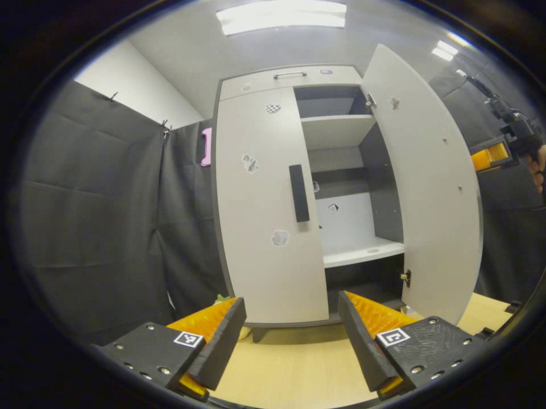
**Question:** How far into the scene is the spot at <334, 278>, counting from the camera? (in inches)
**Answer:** 27.9 inches

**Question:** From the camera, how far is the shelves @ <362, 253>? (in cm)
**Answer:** 46.2 centimetres

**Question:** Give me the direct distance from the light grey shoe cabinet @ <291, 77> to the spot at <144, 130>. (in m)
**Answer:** 1.083 metres

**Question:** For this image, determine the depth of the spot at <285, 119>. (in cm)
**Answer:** 46.8 centimetres

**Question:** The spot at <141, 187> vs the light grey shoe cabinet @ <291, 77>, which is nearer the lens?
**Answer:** The light grey shoe cabinet @ <291, 77>

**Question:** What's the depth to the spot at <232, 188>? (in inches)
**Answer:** 18.8 inches

